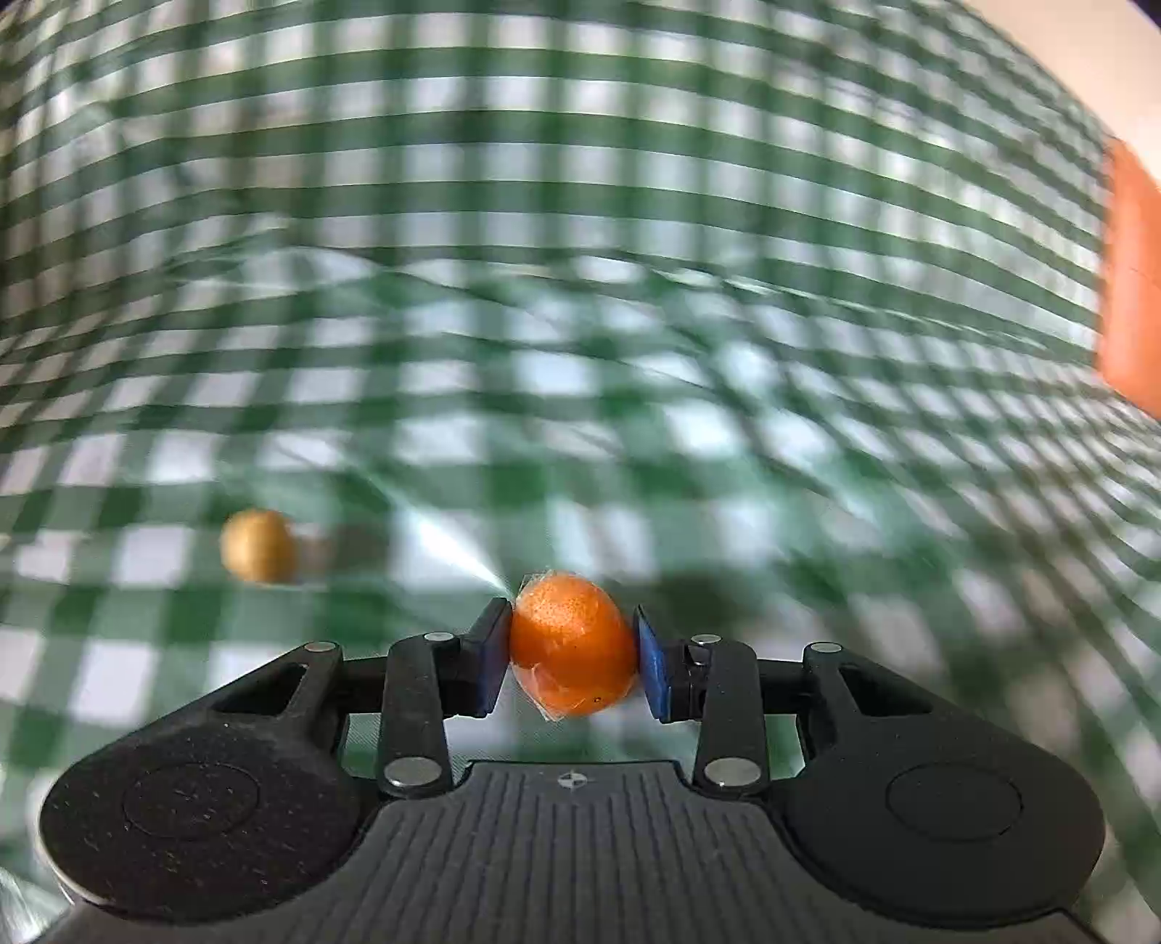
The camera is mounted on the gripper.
<question>What's the orange at x=570, y=640's width?</question>
<answer>approx. 0.028 meters</answer>
<question>Nearer to camera: the orange at x=570, y=640, or the green-and-white checked cloth?</question>
<answer>the orange</answer>
<question>Where along the depth axis is the small tan fruit at x=255, y=539, counting from the camera?</question>
<answer>approx. 0.156 meters</answer>
